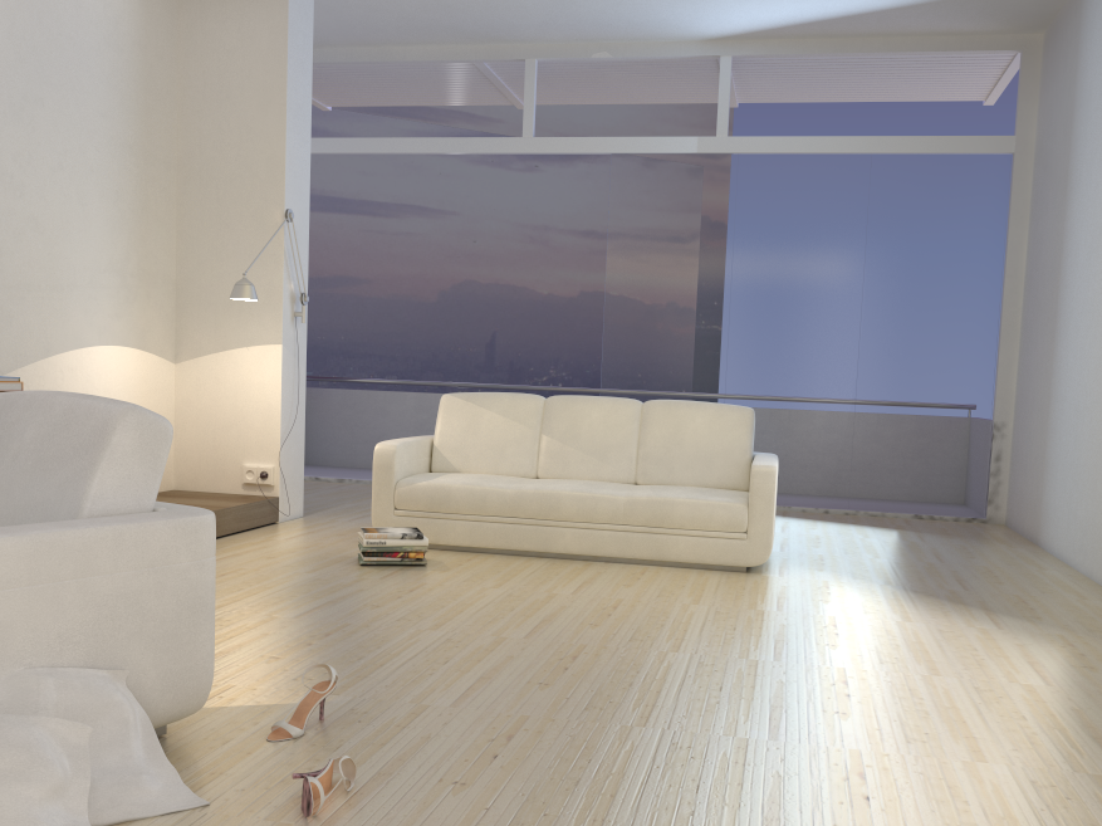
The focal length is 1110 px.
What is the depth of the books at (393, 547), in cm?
558.0
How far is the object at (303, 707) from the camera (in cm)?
293.9
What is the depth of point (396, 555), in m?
5.571
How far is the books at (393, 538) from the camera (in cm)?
557.7
